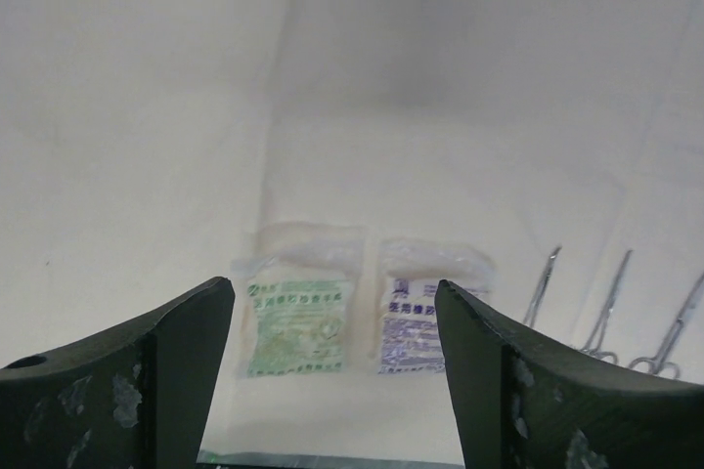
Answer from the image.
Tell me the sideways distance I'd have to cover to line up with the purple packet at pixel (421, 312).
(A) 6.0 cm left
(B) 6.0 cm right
B
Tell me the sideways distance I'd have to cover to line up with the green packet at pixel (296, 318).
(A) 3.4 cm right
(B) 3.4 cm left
B
